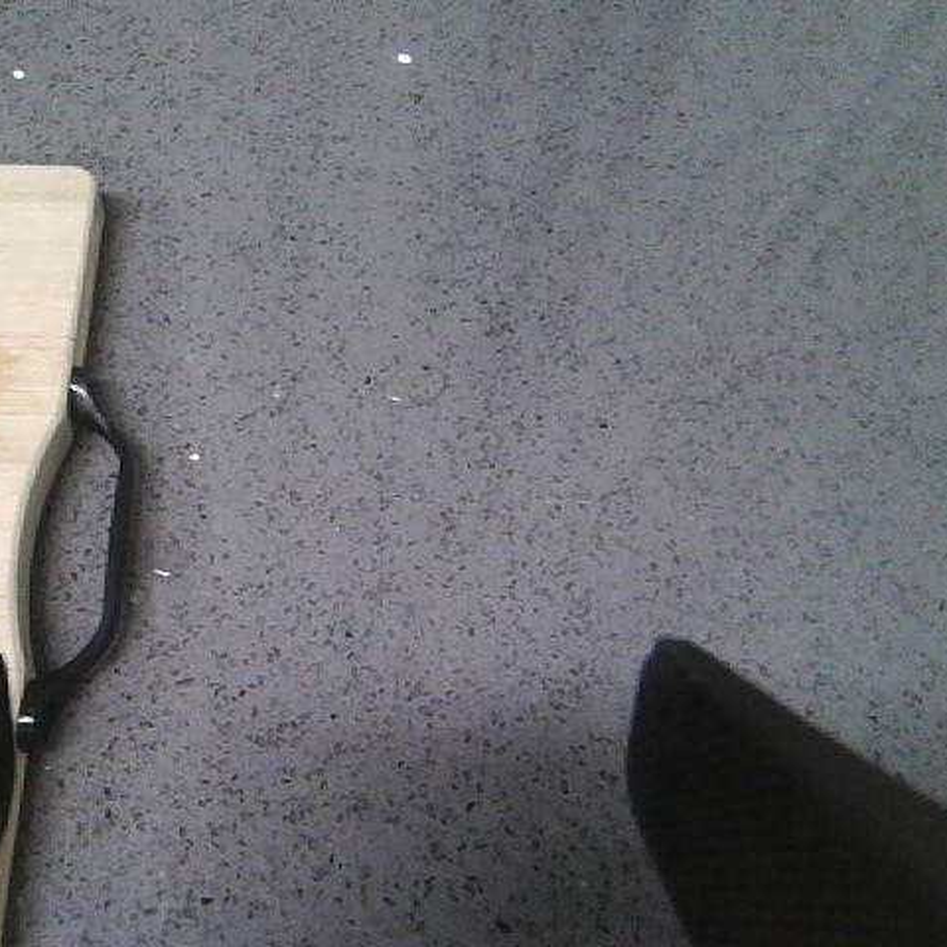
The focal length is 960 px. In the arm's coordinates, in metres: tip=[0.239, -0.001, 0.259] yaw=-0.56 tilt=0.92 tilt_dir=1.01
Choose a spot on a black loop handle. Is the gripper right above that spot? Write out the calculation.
Black loop handle: at (50, 689)
Where the gripper would land: (348, 891)
Offset right in the image ≈ -0.076 m
Offset up in the image ≈ 0.047 m
Image right, in the arm's axes = (cos(yaw), sin(yaw)) = (cos(-0.56), sin(-0.56)) = (0.847, -0.531)
Image up, in the arm's axes = (-sin(yaw), cos(yaw)) = (0.531, 0.847)
Move = offset right × image right + offset up × image up = -0.076 × (0.847, -0.531) + 0.047 × (0.531, 0.847) = (-0.039, 0.080) m
Target = tip + move = (0.239, -0.001) + (-0.039, 0.080) = (0.200, 0.079) m
Distance to move = √((-0.039)² + 0.080²) = 0.089 m
Lined up (within 0.02 m)? 0.089 ≥ 0.02, so no
